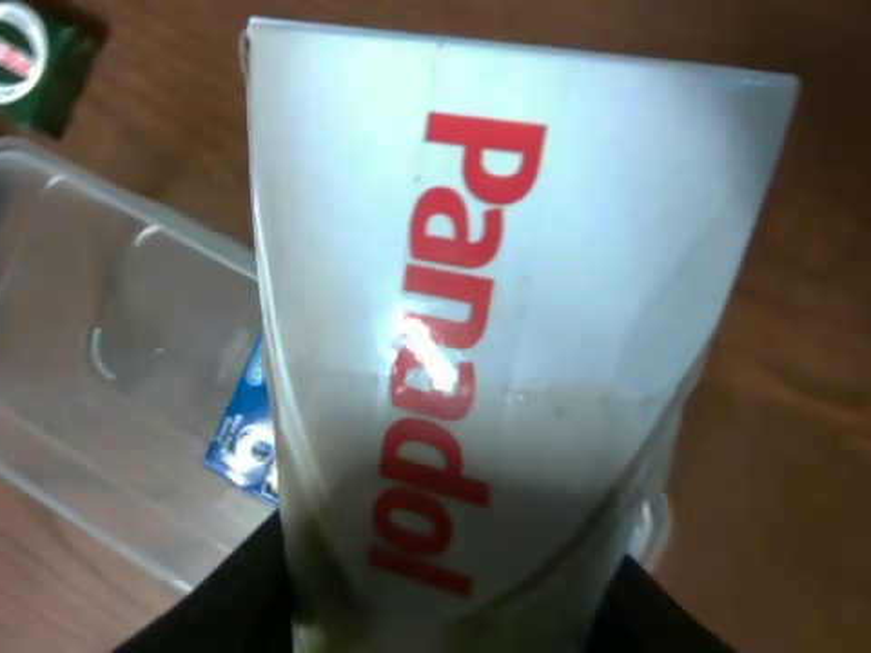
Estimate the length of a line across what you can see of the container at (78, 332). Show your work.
Actual span: about 19.4 cm
Opposite edges: (39, 498), (181, 214)
Span in pixels = sqrt((181 - 39)^2 + (498 - 214)^2) = 318 px
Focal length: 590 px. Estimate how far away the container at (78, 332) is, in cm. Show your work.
Depth = focal length * actual span / span in pixels = 590 * 19.4 / 318 = 36.0 cm
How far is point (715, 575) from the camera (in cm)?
29.9
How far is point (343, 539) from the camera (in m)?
0.070
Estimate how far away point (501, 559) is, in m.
0.067
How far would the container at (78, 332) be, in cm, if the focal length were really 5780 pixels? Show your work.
Depth = focal length * actual span / span in pixels = 5780 * 19.4 / 318 = 352.6 cm
